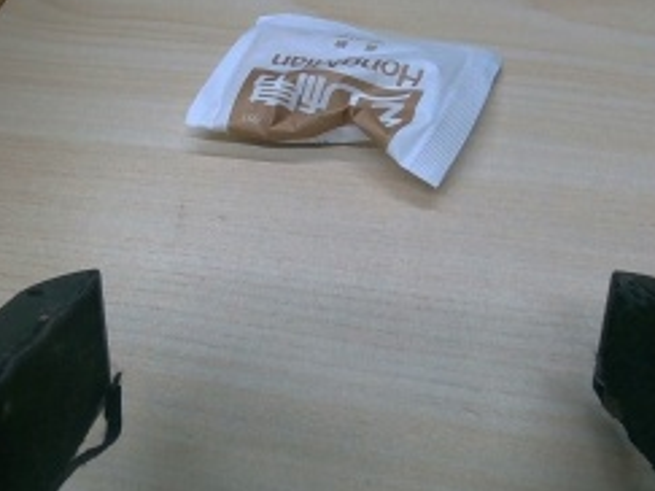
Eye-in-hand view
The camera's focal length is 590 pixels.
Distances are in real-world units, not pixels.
Measured point to point, the spot at column 338, row 152 and the spot at column 243, row 209 are 1.1 inches apart.
A straight line from the spot at column 381, row 424 to the spot at column 276, row 25 would be 4.4 inches long.
From the lens, the spot at column 243, row 209 is about 5.3 inches away.
The range from the camera to the spot at column 505, row 1 is 6.6 inches.
Straight-line distance, the spot at column 505, row 1 to the spot at column 597, row 33: 1.0 inches.
The extra depth of the spot at column 276, row 25 over the spot at column 473, row 435 is 2.3 inches.
